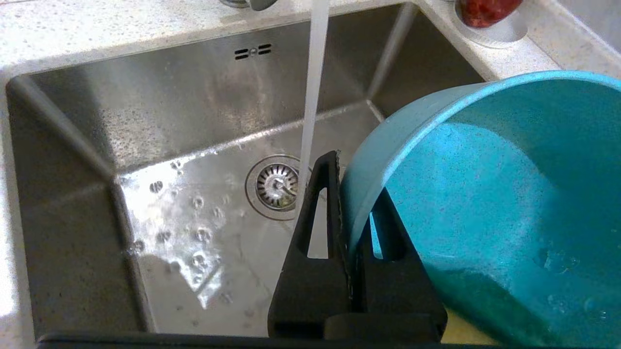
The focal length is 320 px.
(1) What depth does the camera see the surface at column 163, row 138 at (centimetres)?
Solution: around 44.9 cm
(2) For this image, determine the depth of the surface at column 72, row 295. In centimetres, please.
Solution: around 26.5 cm
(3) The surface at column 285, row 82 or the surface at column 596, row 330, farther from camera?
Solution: the surface at column 285, row 82
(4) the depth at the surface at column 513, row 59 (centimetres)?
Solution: around 41.2 cm
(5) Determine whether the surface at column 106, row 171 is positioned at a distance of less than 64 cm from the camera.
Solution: yes
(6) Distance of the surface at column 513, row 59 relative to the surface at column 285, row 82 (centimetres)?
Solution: around 31.0 cm
